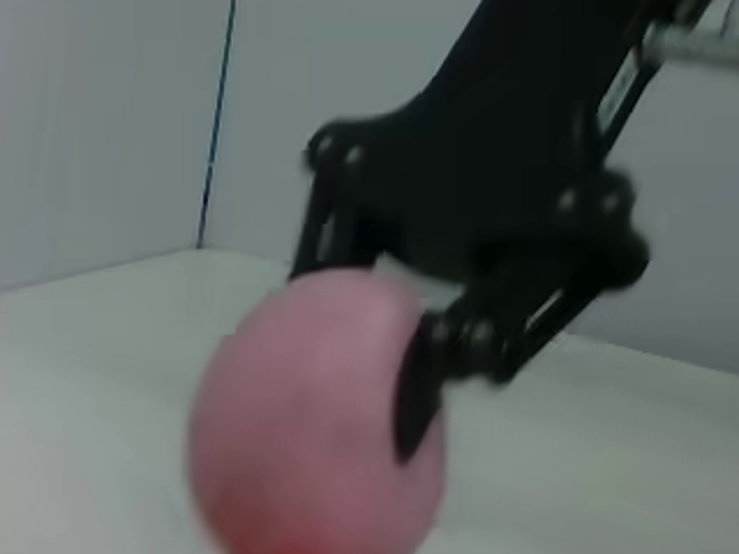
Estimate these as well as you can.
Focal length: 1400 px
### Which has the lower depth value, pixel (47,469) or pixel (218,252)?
Pixel (47,469).

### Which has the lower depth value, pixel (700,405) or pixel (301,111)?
Pixel (700,405).

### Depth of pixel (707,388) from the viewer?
83.3 centimeters.

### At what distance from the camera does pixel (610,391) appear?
79.2 centimeters.

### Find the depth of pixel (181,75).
90.0 centimeters.

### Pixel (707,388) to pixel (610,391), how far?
7.5 centimeters.

